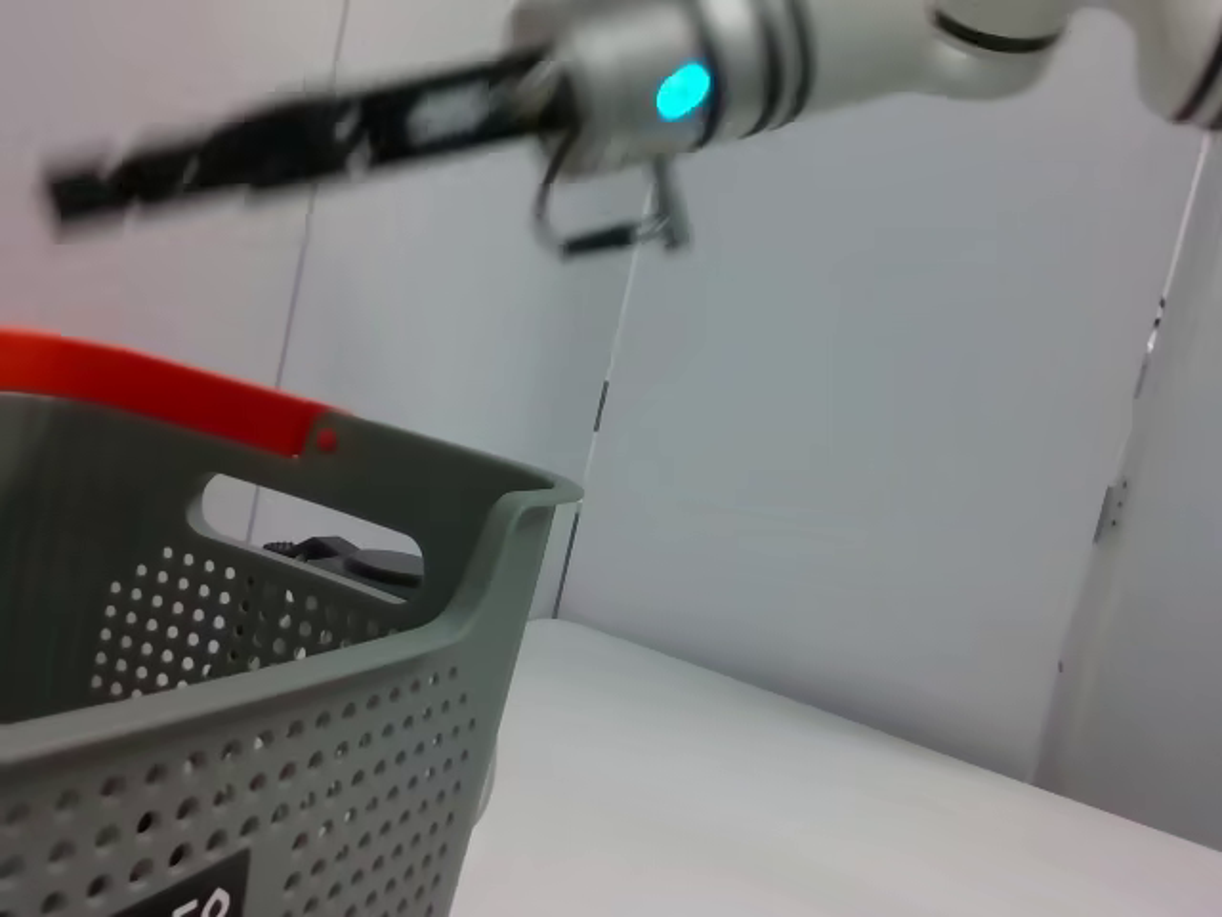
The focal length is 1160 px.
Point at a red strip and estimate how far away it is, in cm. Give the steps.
Position in the image: (41, 363)
Edges: (153, 417), (166, 361)
Size in pixels = √((166 − 153)² + (417 − 361)²) = 57 px
Physical size ≈ 2.3 cm
Distance from the camera = focal length × physical size / size in pixels = 1160 × 2.3 / 57 = 46.8 cm
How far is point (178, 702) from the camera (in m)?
0.225
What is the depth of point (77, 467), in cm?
47.5
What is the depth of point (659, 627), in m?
0.970
